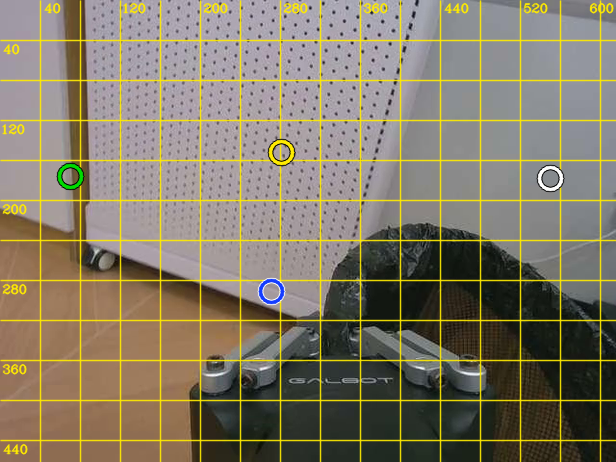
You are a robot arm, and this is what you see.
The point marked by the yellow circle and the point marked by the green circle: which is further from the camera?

The point marked by the green circle is more distant.

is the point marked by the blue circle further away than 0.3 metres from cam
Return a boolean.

True

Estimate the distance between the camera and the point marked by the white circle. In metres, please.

I'd say 0.935 metres.

